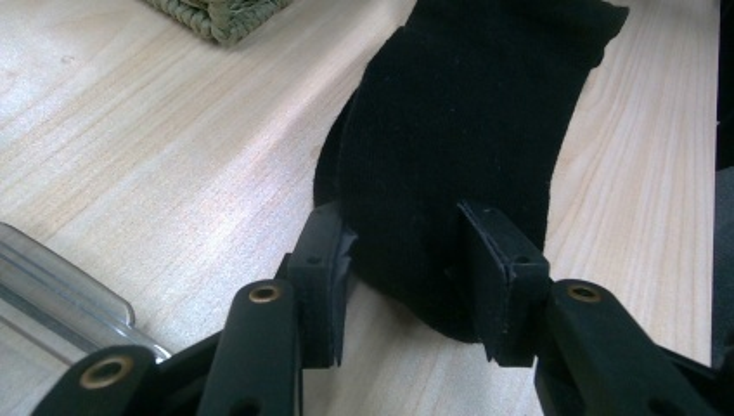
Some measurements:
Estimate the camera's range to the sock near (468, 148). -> Seen from the camera, the sock near (468, 148) lies at a depth of 106 millimetres.
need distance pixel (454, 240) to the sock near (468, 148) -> In the real scene, pixel (454, 240) and the sock near (468, 148) are separated by 29 millimetres, point to point.
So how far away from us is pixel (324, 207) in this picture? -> In this image, the depth of pixel (324, 207) is roughly 93 millimetres.
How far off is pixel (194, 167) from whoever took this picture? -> By my estimate, pixel (194, 167) is 113 millimetres from the camera.
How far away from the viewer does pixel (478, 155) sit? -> The distance from the camera to pixel (478, 155) comes out to 103 millimetres.
